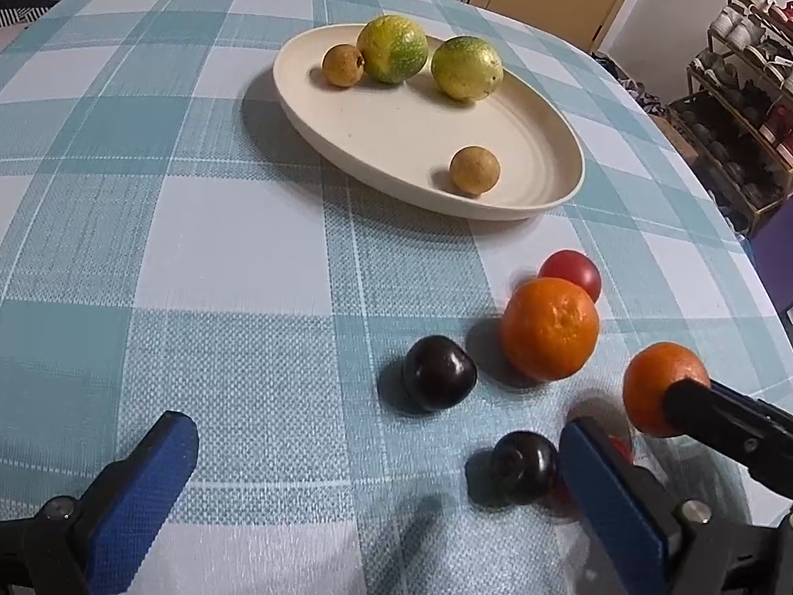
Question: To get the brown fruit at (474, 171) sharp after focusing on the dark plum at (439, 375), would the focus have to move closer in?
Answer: No.

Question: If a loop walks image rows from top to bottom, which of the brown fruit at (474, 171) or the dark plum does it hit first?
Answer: The brown fruit.

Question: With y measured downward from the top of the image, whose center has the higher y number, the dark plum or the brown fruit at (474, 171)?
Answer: The dark plum.

